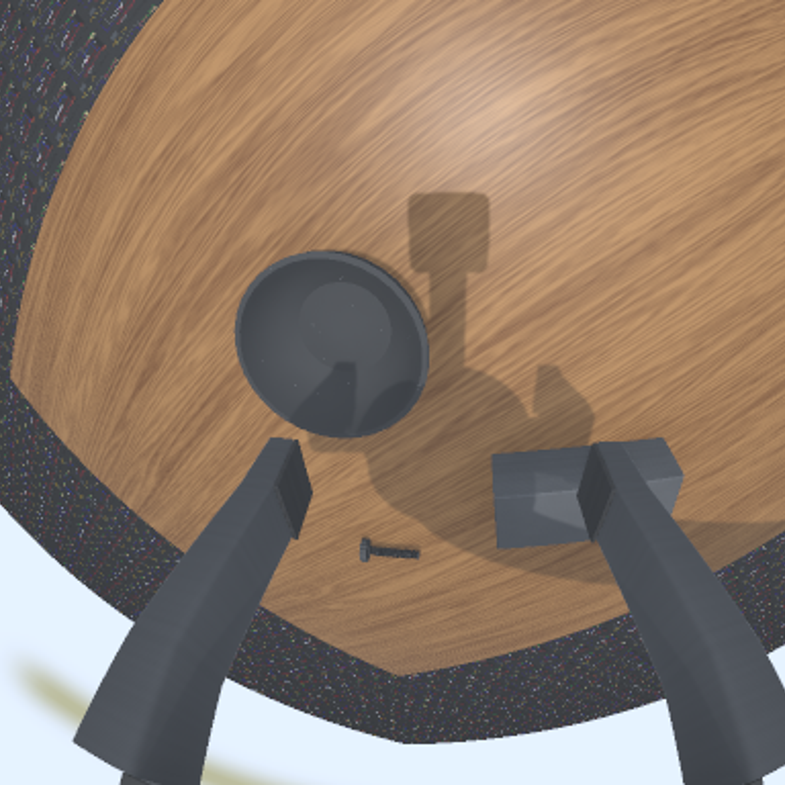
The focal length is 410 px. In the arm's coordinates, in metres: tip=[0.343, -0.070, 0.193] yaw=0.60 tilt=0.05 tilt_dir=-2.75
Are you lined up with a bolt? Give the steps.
Bolt: at (383, 550)
Where the gripper would land: (456, 336)
Error right in the image ≈ -0.052 m
Error up in the image ≈ -0.173 m
Image right, in the arm's axes = (cos(yaw), sin(yaw)) = (cos(0.60), sin(0.60)) = (0.825, 0.565)
Image up, in the arm's axes = (-sin(yaw), cos(yaw)) = (-0.565, 0.825)
Move = error right × image right + error up × image up = -0.052 × (0.825, 0.565) + (-0.173) × (-0.565, 0.825) = (0.055, -0.172) m
Target = tip + move = (0.343, -0.070) + (0.055, -0.172) = (0.398, -0.242) m
Length of the move = √(0.055² + (-0.172)²) = 0.181 m
Lined up (within 0.02 m)? 0.181 ≥ 0.02, so no
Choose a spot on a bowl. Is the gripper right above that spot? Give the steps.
Bowl: at (332, 344)
Where the gripper would land: (456, 336)
Error right in the image ≈ -0.066 m
Error up in the image ≈ -0.004 m
Image right, in the arm's axes = (cos(yaw), sin(yaw)) = (cos(0.60), sin(0.60)) = (0.825, 0.565)
Image up, in the arm's axes = (-sin(yaw), cos(yaw)) = (-0.565, 0.825)
Move = error right × image right + error up × image up = -0.066 × (0.825, 0.565) + (-0.004) × (-0.565, 0.825) = (-0.052, -0.041) m
Target = tip + move = (0.343, -0.070) + (-0.052, -0.041) = (0.291, -0.111) m
Length of the move = √((-0.052)² + (-0.041)²) = 0.066 m
Lined up (within 0.02 m)? 0.066 ≥ 0.02, so no
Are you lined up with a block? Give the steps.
Block: at (550, 489)
Where the gripper would land: (456, 336)
Error right in the image ≈ 0.056 m
Error up in the image ≈ -0.074 m
Image right, in the arm's axes = (cos(yaw), sin(yaw)) = (cos(0.60), sin(0.60)) = (0.825, 0.565)
Image up, in the arm's axes = (-sin(yaw), cos(yaw)) = (-0.565, 0.825)
Move = error right × image right + error up × image up = 0.056 × (0.825, 0.565) + (-0.074) × (-0.565, 0.825) = (0.088, -0.029) m
Target = tip + move = (0.343, -0.070) + (0.088, -0.029) = (0.431, -0.099) m
Length of the move = √(0.088² + (-0.029)²) = 0.093 m
Lined up (within 0.02 m)? 0.093 ≥ 0.02, so no
